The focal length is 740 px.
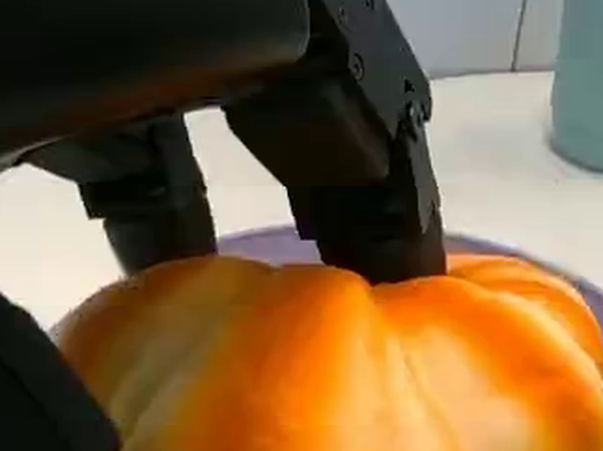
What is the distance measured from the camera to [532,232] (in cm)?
31.6

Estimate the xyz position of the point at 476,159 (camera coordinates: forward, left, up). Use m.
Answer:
(0.376, -0.090, 0.034)

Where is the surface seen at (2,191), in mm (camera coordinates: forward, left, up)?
(355, 142, 16)

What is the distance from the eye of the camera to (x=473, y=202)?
1.112 feet

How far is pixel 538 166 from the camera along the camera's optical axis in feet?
1.197

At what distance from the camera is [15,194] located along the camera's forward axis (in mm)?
352

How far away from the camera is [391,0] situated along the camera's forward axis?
44.2 cm

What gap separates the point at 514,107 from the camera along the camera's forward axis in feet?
1.413

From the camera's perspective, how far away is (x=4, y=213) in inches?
13.33

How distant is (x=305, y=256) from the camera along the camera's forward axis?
278mm

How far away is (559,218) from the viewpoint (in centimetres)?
32.4
